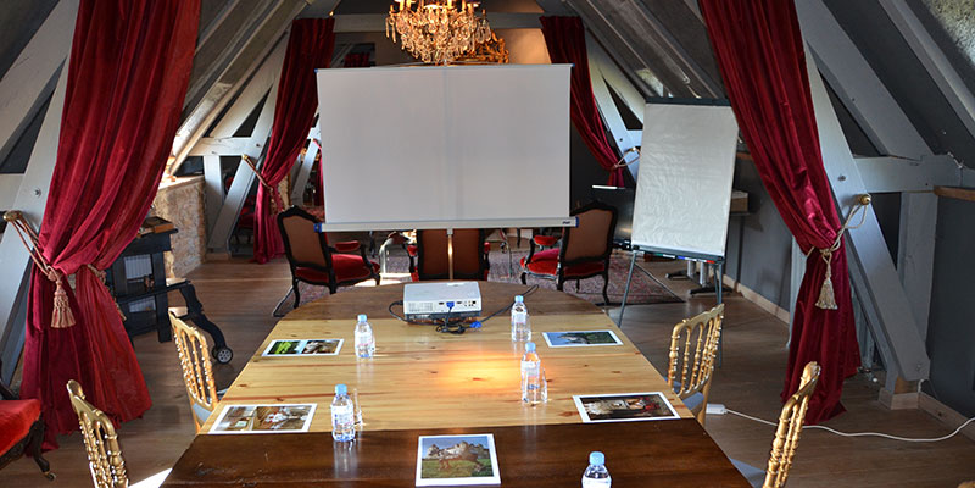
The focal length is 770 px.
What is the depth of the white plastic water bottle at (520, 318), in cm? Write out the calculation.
Opposite edges: (520, 294), (521, 342)
Actual span ≈ 18.5 cm
Span in pixels = √((521 − 520)² + (342 − 294)²) = 48 px
Depth = focal length × actual span / span in pixels = 770 × 18.5 / 48 = 296.8 cm
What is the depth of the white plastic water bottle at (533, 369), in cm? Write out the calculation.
Opposite edges: (531, 341), (534, 404)
Actual span ≈ 19.7 cm
Span in pixels = √((534 − 531)² + (404 − 341)²) = 63 px
Depth = focal length × actual span / span in pixels = 770 × 19.7 / 63 = 240.8 cm
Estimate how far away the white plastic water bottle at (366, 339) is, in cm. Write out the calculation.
Opposite edges: (363, 314), (365, 359)
Actual span ≈ 16.5 cm
Span in pixels = √((365 − 363)² + (359 − 314)²) = 45 px
Depth = focal length × actual span / span in pixels = 770 × 16.5 / 45 = 282.3 cm
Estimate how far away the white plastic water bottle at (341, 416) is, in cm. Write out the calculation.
Opposite edges: (341, 383), (344, 442)
Actual span ≈ 16.5 cm
Span in pixels = √((344 − 341)² + (442 − 383)²) = 59 px
Depth = focal length × actual span / span in pixels = 770 × 16.5 / 59 = 215.3 cm
